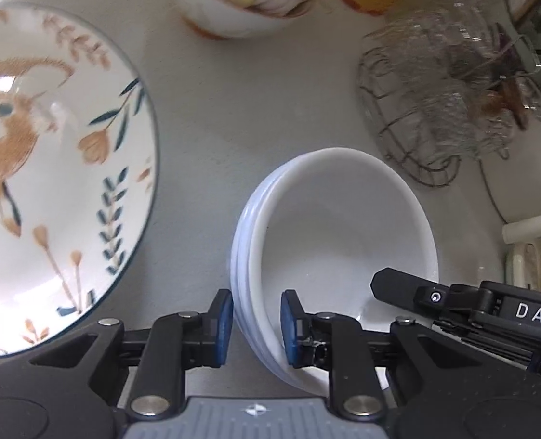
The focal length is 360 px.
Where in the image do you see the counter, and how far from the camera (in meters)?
(239, 115), 0.256 meters

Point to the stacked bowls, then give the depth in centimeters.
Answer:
[335, 240], 20.4 centimeters

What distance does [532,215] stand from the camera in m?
0.381

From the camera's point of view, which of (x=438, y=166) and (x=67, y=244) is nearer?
(x=67, y=244)

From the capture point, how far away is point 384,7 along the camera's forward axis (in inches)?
15.11

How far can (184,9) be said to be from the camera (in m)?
0.217

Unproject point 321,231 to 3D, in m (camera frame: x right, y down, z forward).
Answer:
(0.028, 0.007, 0.200)

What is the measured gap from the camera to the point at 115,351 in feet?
0.278

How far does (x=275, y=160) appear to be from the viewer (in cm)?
26.2

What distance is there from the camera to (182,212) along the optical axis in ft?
0.717

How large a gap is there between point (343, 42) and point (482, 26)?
150mm

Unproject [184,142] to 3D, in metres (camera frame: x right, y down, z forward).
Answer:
(-0.056, -0.051, 0.230)

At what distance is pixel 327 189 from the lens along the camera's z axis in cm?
18.4

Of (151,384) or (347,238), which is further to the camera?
(347,238)

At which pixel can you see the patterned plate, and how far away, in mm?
[4,173], 143 mm

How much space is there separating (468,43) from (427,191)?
0.160 m

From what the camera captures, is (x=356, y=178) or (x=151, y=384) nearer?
(x=151, y=384)

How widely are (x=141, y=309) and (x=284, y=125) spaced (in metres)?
0.171

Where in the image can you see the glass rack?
[427,119]

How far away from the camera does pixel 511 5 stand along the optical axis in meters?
0.308

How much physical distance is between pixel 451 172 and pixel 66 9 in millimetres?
415
